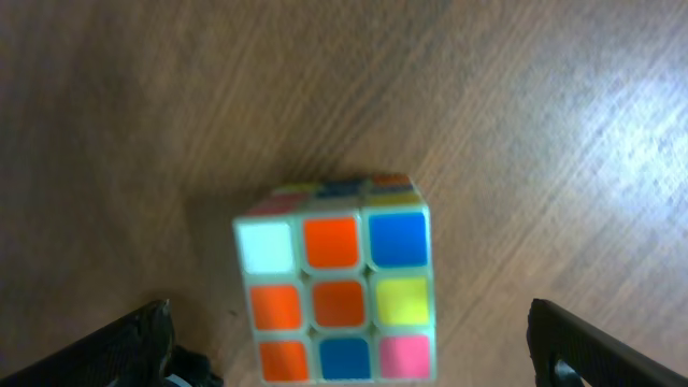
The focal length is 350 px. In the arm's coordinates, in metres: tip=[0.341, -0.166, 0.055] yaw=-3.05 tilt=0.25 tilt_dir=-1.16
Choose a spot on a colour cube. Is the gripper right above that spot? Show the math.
Colour cube: at (333, 237)
Going straight down, the gripper lands at: (342, 303)
Error right in the picture: about -0.003 m
Error up in the picture: about 0.020 m
Picture right, in the arm's axes = (cos(yaw), sin(yaw)) = (cos(-3.05), sin(-3.05)) = (-0.996, -0.091)
Picture up, in the arm's axes = (-sin(yaw), cos(yaw)) = (0.091, -0.996)
Move = error right * picture right + error up * picture up = -0.003 * (-0.996, -0.091) + 0.020 * (0.091, -0.996) = (0.005, -0.020) m
Goal = tip + move = (0.341, -0.166) + (0.005, -0.020) = (0.346, -0.186) m
Distance to move = sqrt(0.005^2 + (-0.020)^2) = 0.021 m
Lined up (within 0.02 m)? 0.021 >= 0.02, so no
